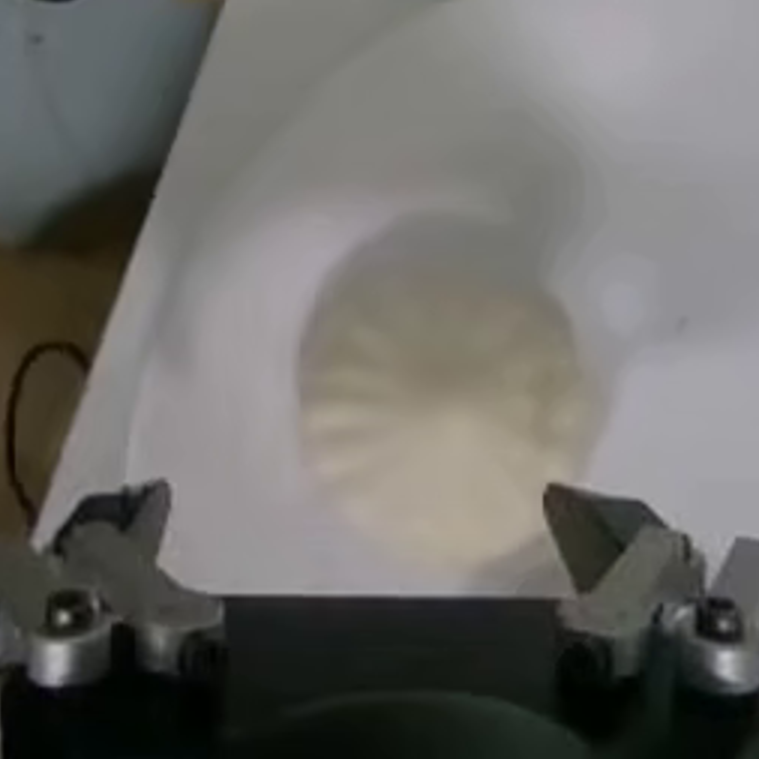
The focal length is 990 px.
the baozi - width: 3.0in
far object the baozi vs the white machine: The white machine
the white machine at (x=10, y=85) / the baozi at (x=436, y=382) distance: 27.0in
